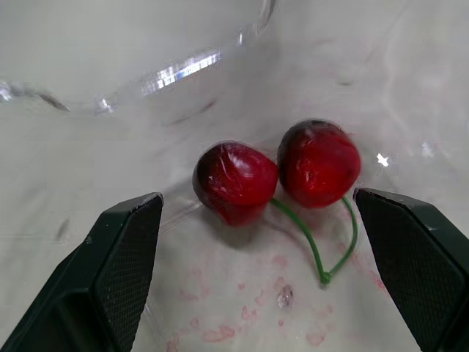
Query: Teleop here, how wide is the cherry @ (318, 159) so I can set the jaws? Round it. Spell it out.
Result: three centimetres
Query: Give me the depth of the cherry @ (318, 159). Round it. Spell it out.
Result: ten centimetres
